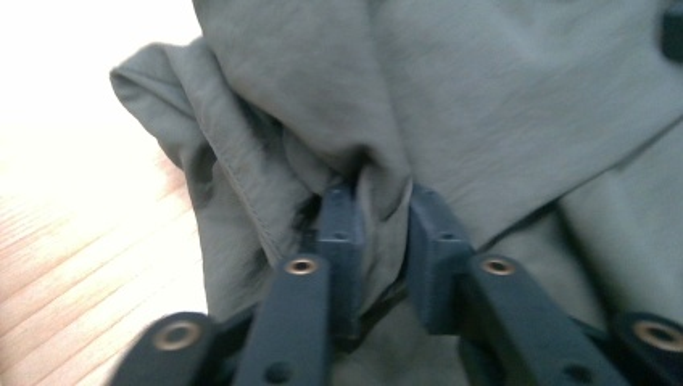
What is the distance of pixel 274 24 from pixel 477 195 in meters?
0.077

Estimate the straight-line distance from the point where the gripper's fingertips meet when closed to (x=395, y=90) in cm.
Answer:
4.9

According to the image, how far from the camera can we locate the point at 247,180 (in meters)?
0.096

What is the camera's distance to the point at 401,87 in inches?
5.08

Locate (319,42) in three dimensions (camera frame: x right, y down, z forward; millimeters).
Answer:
(-6, -39, 89)

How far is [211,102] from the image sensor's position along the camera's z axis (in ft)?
0.325

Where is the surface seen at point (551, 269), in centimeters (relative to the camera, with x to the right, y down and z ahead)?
(6.7, 2.5, 11.1)

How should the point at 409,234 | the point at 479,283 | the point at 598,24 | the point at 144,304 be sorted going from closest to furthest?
1. the point at 479,283
2. the point at 409,234
3. the point at 144,304
4. the point at 598,24

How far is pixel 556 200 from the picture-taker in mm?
117

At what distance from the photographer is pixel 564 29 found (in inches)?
5.94

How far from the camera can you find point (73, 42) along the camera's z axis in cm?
17.1

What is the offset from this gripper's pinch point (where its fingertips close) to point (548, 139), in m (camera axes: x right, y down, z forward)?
(0.062, -0.026, 0.007)

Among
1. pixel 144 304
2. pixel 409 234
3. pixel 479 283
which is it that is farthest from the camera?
pixel 144 304

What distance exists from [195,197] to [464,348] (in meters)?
0.092

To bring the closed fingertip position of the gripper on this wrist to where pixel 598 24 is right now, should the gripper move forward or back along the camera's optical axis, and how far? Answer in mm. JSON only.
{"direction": "forward", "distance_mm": 37}

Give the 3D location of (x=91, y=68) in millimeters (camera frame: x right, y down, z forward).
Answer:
(-119, -59, 163)

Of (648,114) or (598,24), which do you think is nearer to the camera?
(648,114)

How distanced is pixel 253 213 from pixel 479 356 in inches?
2.49

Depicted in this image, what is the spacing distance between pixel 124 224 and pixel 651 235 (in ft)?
0.597

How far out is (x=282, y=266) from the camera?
0.070 metres

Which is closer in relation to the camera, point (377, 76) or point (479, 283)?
point (479, 283)

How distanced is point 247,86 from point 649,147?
145mm

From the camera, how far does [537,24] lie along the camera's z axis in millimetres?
151

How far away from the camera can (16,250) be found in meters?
0.124

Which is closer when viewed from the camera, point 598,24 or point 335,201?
point 335,201

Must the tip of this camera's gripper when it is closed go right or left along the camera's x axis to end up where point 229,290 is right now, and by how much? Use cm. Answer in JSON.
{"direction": "left", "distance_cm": 4.1}

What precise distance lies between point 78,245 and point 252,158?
81 millimetres
